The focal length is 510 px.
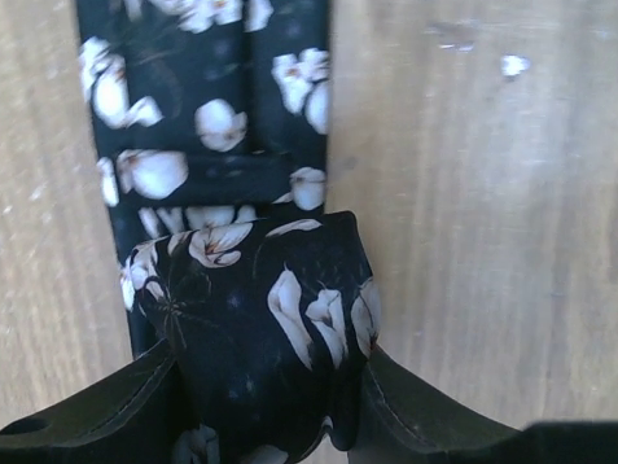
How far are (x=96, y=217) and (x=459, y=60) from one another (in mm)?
112

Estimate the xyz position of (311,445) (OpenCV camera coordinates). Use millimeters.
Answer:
(1, 45, 104)

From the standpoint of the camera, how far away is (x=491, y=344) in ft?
0.501

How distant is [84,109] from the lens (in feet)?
0.470

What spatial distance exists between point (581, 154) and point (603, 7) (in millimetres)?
34

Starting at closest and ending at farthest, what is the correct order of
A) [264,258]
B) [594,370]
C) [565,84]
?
[264,258] < [565,84] < [594,370]

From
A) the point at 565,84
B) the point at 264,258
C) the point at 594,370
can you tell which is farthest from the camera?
the point at 594,370

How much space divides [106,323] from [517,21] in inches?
5.83

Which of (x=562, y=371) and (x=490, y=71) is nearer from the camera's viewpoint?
(x=490, y=71)

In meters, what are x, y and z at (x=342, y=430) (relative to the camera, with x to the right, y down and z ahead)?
(0.007, 0.042, 0.106)

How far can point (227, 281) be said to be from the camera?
105 mm

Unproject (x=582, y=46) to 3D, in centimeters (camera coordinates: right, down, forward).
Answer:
(6.5, -4.4, 12.5)

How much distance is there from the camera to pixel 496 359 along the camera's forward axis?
0.154 m

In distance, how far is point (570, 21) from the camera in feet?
0.404

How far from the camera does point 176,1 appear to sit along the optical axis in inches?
4.94

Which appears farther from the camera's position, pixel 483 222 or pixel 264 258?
pixel 483 222

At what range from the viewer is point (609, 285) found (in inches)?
5.61

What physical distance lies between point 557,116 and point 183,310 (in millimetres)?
103

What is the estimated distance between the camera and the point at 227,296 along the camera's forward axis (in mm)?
103

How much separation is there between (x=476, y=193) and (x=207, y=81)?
7.6 centimetres

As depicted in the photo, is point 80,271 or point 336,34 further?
point 80,271

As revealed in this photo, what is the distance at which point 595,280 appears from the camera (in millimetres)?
143

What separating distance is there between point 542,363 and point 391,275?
0.054 meters
